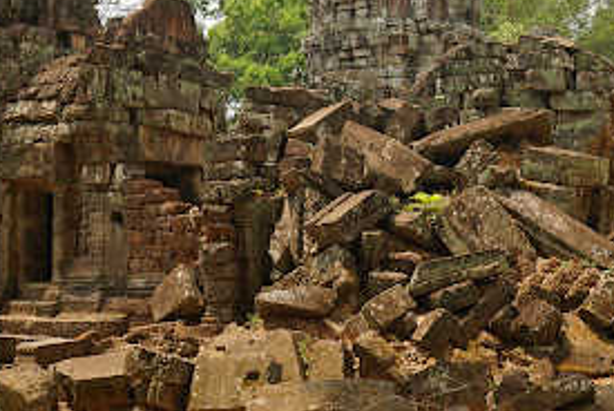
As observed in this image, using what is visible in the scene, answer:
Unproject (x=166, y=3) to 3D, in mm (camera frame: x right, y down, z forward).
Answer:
(-2645, -3844, 16980)

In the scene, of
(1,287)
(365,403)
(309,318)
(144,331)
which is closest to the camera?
(365,403)

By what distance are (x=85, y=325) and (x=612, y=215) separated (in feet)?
25.2

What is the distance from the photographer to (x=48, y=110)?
14.6m

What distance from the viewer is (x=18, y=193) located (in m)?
15.5

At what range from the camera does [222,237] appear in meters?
11.3

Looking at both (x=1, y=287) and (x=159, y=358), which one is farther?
(x=1, y=287)

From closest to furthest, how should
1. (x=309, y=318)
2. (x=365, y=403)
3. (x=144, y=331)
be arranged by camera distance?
(x=365, y=403) < (x=309, y=318) < (x=144, y=331)

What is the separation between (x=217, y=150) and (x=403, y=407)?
6.21 meters

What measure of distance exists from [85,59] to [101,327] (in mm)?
4493

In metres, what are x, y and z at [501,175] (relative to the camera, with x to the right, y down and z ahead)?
(2.43, -0.38, 10.90)

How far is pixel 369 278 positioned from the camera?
963 centimetres

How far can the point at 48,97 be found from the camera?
48.9ft

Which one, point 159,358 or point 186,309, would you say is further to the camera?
point 186,309

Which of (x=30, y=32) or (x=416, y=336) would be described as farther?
(x=30, y=32)

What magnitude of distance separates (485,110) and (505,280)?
5.10 metres

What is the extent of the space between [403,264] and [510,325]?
152 cm

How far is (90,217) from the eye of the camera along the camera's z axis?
564 inches

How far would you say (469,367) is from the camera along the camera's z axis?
7725mm

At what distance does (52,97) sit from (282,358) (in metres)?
8.10

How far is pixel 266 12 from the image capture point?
116 ft

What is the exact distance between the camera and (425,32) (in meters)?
26.6

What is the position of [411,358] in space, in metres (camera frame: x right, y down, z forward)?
(1.00, 1.44, 8.36)
